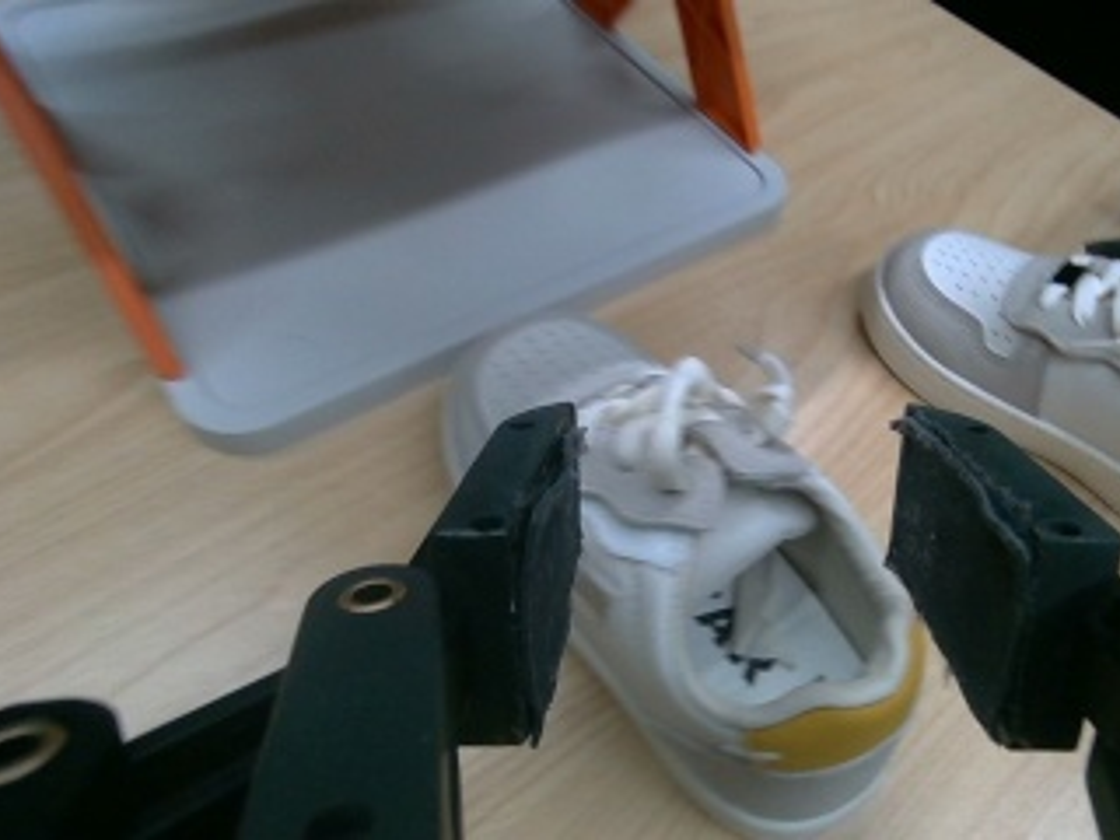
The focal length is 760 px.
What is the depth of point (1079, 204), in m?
0.361
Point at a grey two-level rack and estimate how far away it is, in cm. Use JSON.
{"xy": [446, 225], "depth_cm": 28.1}
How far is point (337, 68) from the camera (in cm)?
32.8
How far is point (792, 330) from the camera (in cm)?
28.6
